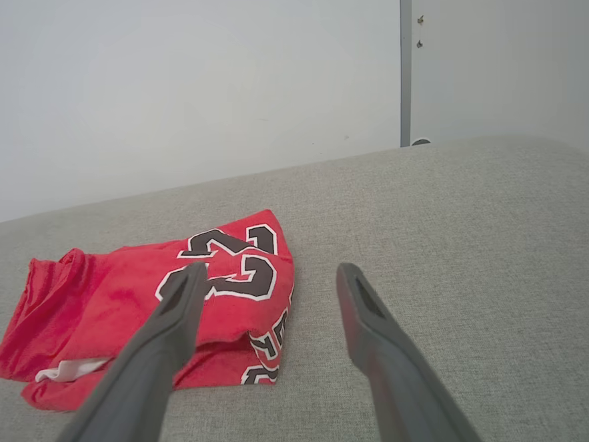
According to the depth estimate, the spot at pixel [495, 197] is 33.0 centimetres from the camera.
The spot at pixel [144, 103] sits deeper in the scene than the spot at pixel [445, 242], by 31.9 centimetres.
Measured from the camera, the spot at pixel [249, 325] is 19.0 centimetres away.
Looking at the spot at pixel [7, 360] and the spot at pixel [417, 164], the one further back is the spot at pixel [417, 164].
